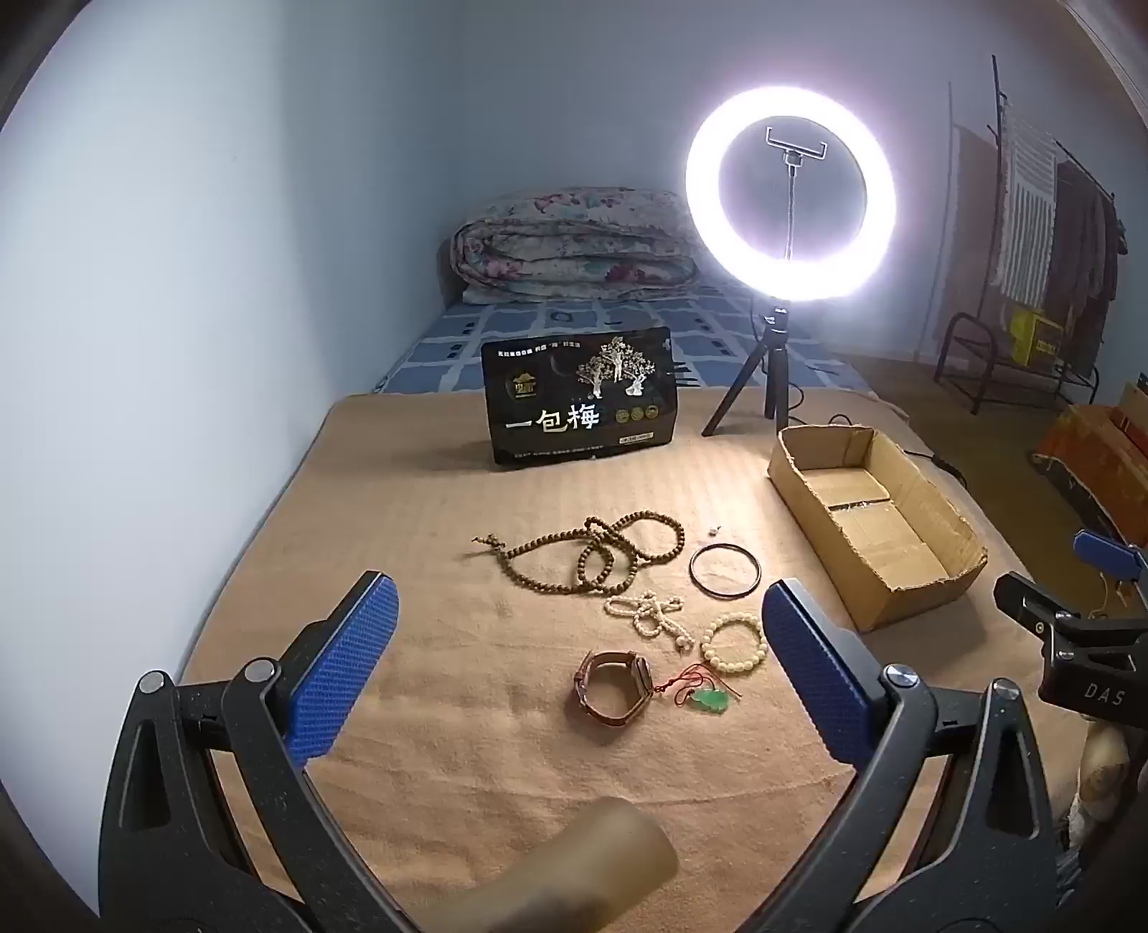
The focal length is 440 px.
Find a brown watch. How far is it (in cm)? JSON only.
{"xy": [628, 659], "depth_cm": 31.7}
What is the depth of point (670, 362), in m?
0.55
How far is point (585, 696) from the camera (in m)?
0.30
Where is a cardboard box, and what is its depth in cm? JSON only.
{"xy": [895, 545], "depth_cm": 40.0}
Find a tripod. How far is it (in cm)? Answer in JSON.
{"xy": [771, 344], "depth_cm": 51.8}
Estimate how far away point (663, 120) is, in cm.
127.9
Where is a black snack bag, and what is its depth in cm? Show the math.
Position in the image: (564, 396)
Opposite edges: (486, 405), (676, 384)
Size in pixels = √((676 - 486)² + (405 - 384)²) = 191 px
True size ≈ 24.0 cm
Distance = focal length · true size / size in pixels = 440 · 24.0 / 191 = 55.3 cm
